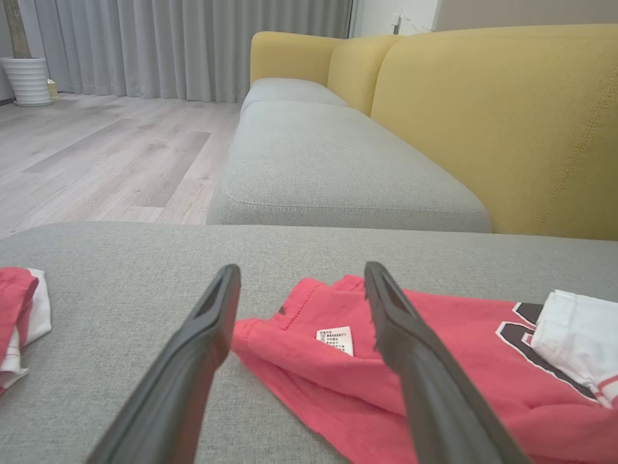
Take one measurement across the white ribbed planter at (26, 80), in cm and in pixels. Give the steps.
Real size: about 28.7 cm
Opposite edges: (10, 83), (47, 77)
Size in the image = sqrt((47 - 10)^2 + (83 - 77)^2) = 37 px
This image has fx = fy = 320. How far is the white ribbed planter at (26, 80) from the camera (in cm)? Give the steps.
Distance from the camera = focal length * real size / size in the image = 320 * 28.7 / 37 = 248.2 cm
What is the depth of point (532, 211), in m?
0.60
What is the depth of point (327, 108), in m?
1.33
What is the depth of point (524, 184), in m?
0.60
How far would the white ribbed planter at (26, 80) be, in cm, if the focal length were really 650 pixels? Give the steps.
Distance from the camera = focal length * real size / size in the image = 650 * 28.7 / 37 = 504.2 cm
